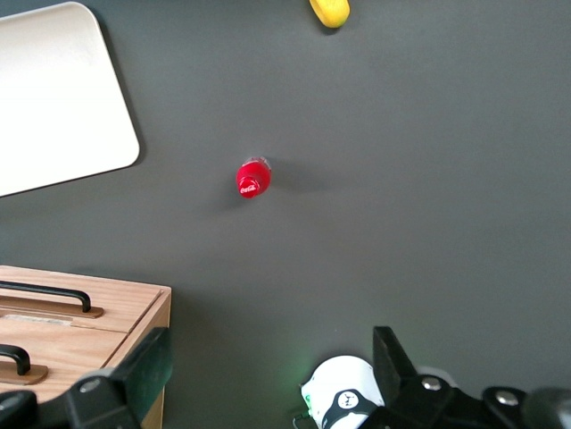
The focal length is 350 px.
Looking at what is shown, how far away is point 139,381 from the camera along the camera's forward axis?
11.4cm

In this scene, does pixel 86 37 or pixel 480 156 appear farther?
pixel 480 156

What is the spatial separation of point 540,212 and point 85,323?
0.787 m

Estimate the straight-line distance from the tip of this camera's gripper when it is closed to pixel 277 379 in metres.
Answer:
0.612

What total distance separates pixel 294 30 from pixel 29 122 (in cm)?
45.5

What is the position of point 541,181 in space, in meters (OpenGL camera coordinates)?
(0.459, 0.060, -0.621)

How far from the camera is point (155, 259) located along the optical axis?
0.623 metres

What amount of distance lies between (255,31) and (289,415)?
736mm

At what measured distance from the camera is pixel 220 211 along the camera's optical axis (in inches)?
23.91

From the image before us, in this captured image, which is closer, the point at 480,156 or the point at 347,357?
the point at 480,156

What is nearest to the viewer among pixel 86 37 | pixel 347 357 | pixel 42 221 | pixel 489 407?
pixel 489 407

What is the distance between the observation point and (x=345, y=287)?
654 mm

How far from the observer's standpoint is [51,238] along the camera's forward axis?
1.985ft

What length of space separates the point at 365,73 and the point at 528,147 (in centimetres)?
32.3

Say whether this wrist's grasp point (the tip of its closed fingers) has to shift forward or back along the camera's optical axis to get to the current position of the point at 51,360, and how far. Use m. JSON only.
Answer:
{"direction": "forward", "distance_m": 0.248}

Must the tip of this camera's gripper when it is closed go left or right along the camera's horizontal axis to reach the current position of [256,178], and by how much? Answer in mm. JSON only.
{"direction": "left", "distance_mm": 38}

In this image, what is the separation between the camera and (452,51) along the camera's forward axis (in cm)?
55.7

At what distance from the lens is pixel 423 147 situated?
59.4 cm

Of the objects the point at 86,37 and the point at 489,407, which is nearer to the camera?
the point at 489,407

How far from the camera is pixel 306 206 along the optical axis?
0.612 m

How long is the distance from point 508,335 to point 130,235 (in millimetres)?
768

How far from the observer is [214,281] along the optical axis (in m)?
0.639

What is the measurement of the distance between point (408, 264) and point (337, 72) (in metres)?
0.367

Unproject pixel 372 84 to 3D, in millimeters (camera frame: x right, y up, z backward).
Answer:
(137, 215, -565)

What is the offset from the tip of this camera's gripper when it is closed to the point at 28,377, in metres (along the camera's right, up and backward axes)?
(-0.272, -0.123, -0.214)

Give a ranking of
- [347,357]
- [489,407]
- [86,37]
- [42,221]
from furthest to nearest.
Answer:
[347,357] > [42,221] > [86,37] > [489,407]

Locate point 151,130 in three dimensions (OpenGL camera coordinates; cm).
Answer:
(-23.0, 14.0, -57.0)
